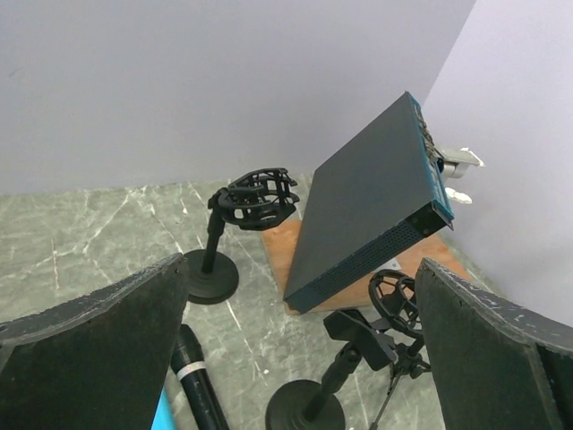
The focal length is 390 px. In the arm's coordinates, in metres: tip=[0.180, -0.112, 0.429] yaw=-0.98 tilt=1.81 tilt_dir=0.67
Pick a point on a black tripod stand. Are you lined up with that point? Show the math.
Black tripod stand: pixel (303, 403)
Spot straight below the gripper: below the picture
Error right in the picture ≈ 0.116 m
Error up in the picture ≈ 0.161 m
Picture right, in the arm's axes = (cos(yaw), sin(yaw)) = (cos(-0.98), sin(-0.98)) = (0.557, -0.830)
Picture up, in the arm's axes = (-sin(yaw), cos(yaw)) = (0.830, 0.557)
Move = error right · picture right + error up · picture up = 0.116 · (0.557, -0.830) + 0.161 · (0.830, 0.557) = (0.198, -0.007) m
Goal = tip + move = (0.180, -0.112) + (0.198, -0.007) = (0.378, -0.119) m
Distance to move = √(0.198² + (-0.007)²) = 0.198 m
Lined up (within 0.02 m)? 0.198 ≥ 0.02, so no
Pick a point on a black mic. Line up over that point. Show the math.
Black mic: pixel (188, 365)
Spot straight below the gripper: below the picture
Error right in the picture ≈ -0.045 m
Error up in the picture ≈ 0.171 m
Picture right, in the arm's axes = (cos(yaw), sin(yaw)) = (cos(-0.98), sin(-0.98)) = (0.557, -0.830)
Picture up, in the arm's axes = (-sin(yaw), cos(yaw)) = (0.830, 0.557)
Move = error right · picture right + error up · picture up = -0.045 · (0.557, -0.830) + 0.171 · (0.830, 0.557) = (0.117, 0.133) m
Goal = tip + move = (0.180, -0.112) + (0.117, 0.133) = (0.297, 0.021) m
Distance to move = √(0.117² + 0.133²) = 0.177 m
Lined up before the move (within 0.02 m)? 0.177 ≥ 0.02, so no
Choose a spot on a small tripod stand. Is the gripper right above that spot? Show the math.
Small tripod stand: pixel (251, 205)
Spot straight below the gripper: below the picture
Error right in the picture ≈ -0.021 m
Error up in the picture ≈ 0.283 m
Picture right, in the arm's axes = (cos(yaw), sin(yaw)) = (cos(-0.98), sin(-0.98)) = (0.557, -0.830)
Picture up, in the arm's axes = (-sin(yaw), cos(yaw)) = (0.830, 0.557)
Move = error right · picture right + error up · picture up = -0.021 · (0.557, -0.830) + 0.283 · (0.830, 0.557) = (0.223, 0.175) m
Goal = tip + move = (0.180, -0.112) + (0.223, 0.175) = (0.403, 0.063) m
Distance to move = √(0.223² + 0.175²) = 0.283 m
Lined up (within 0.02 m)? 0.283 ≥ 0.02, so no
